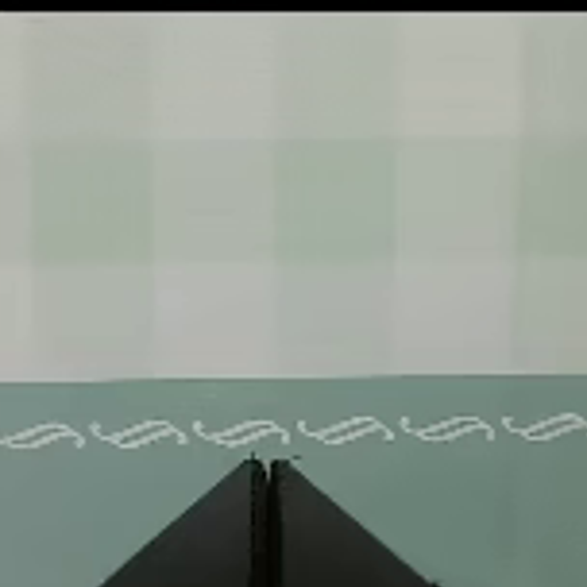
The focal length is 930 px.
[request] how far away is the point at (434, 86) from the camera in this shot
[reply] Close to 30.6 cm.
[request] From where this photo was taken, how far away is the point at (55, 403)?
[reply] The camera is 31.3 cm from the point at (55, 403).
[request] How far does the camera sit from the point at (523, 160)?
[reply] Maybe 30.9 cm.
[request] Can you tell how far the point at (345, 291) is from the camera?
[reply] The depth is 31.2 cm.
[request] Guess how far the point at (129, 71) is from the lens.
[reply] Close to 30.3 cm.
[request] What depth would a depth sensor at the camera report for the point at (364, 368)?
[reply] It's roughly 31.5 cm from the lens.
